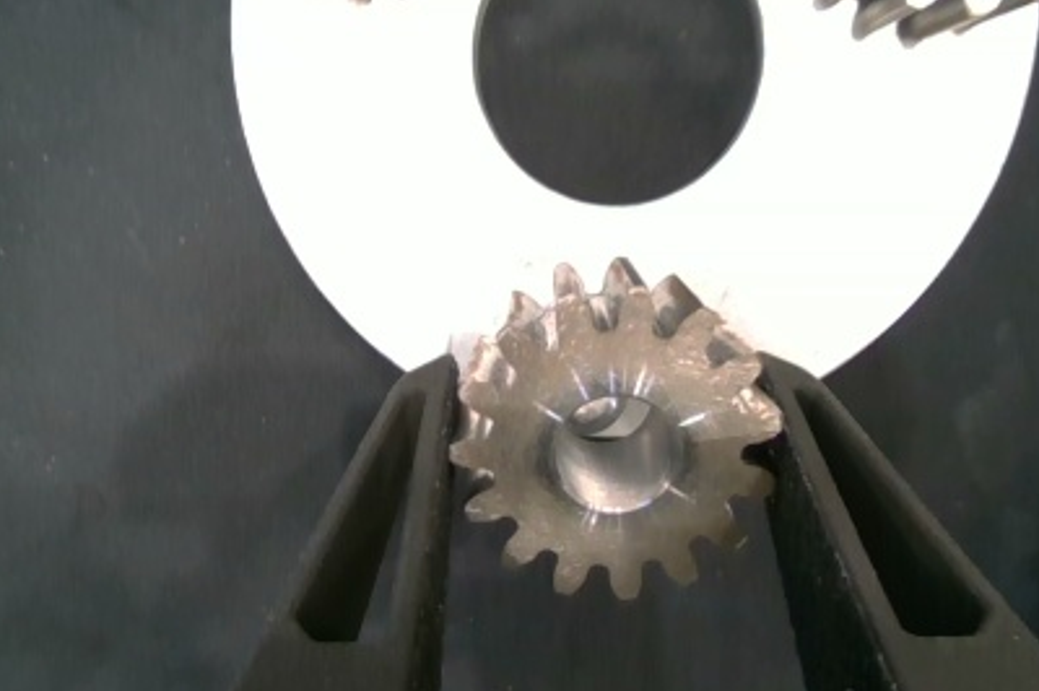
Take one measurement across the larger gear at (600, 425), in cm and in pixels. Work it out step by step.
True span ≈ 3.7 cm
Edge pixels: (507, 326), (704, 536)
Apparent span = √((704 - 507)² + (536 - 326)²) = 288 px
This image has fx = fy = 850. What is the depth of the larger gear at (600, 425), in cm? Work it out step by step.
Distance = focal length × true span / apparent span = 850 × 3.7 / 288 = 10.9 cm
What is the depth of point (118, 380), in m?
0.178
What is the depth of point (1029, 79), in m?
0.144
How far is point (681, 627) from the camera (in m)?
0.183
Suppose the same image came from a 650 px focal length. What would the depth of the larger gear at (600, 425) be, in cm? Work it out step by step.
Distance = focal length × true span / apparent span = 650 × 3.7 / 288 = 8.4 cm
